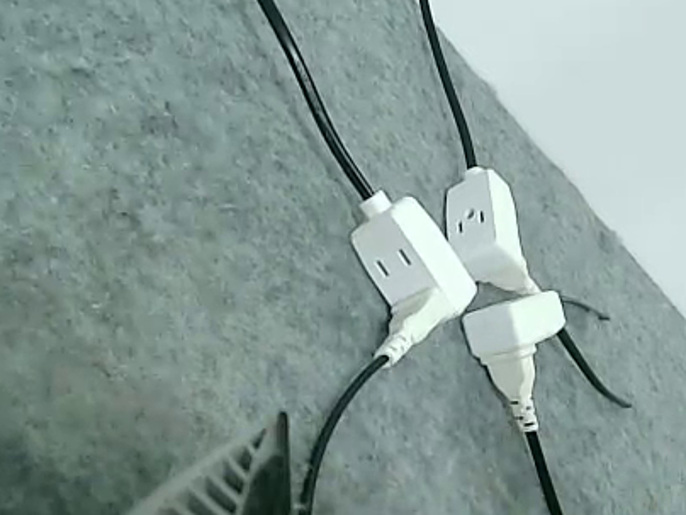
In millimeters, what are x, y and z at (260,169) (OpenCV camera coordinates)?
(-30, -32, 285)

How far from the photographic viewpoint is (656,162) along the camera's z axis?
20.32 inches

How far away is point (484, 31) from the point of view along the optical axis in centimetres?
46.2

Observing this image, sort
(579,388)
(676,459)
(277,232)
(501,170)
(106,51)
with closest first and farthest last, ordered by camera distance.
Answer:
(106,51)
(277,232)
(579,388)
(501,170)
(676,459)

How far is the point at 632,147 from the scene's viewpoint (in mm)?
509

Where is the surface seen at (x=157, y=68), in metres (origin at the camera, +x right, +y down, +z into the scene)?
(-0.062, -0.063, 0.263)

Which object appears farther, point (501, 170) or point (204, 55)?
point (501, 170)

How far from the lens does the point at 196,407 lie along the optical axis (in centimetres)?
21.8

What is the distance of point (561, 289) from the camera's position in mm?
453

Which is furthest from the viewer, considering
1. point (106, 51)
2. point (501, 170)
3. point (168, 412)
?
point (501, 170)

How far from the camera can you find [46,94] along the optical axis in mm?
224

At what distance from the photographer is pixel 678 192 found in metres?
0.531

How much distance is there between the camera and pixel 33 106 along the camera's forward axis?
0.219 metres

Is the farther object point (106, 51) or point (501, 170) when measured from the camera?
point (501, 170)

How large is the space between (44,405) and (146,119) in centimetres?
10.3

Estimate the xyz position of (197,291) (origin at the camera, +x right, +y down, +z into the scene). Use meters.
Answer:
(-0.045, 0.011, 0.237)

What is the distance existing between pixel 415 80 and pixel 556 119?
0.437 ft

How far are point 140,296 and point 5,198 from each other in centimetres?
4.3

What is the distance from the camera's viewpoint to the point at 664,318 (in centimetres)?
58.2

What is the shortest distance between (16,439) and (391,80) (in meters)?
0.270

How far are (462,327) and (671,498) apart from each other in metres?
0.217

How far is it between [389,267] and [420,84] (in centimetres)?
15.0

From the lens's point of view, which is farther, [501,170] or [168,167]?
[501,170]
